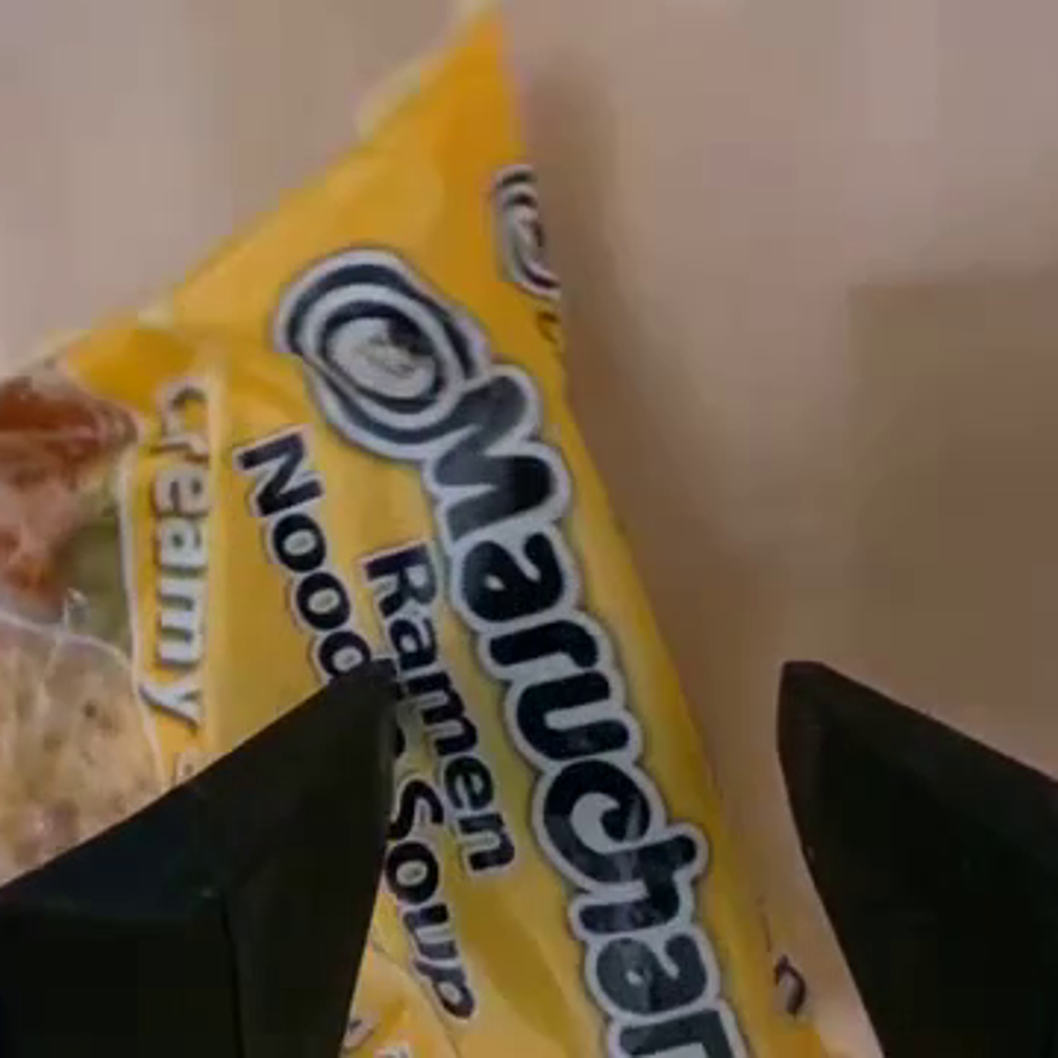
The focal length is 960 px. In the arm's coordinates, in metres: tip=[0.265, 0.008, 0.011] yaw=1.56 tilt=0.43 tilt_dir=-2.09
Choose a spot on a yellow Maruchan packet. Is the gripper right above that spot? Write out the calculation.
Yellow Maruchan packet: pixel (427, 589)
Going straight down, the gripper lands at: (603, 695)
Offset right in the picture ≈ -0.016 m
Offset up in the picture ≈ 0.013 m
Picture right, in the arm's axes = (cos(yaw), sin(yaw)) = (cos(1.56), sin(1.56)) = (0.011, 1.000)
Picture up, in the arm's axes = (-sin(yaw), cos(yaw)) = (-1.000, 0.011)
Move = offset right × picture right + offset up × picture up = -0.016 × (0.011, 1.000) + 0.013 × (-1.000, 0.011) = (-0.013, -0.016) m
New position = tip + move = (0.265, 0.008) + (-0.013, -0.016) = (0.252, -0.008) m
Distance to move = √((-0.013)² + (-0.016)²) = 0.021 m
Lined up (within 0.02 m)? 0.021 ≥ 0.02, so no
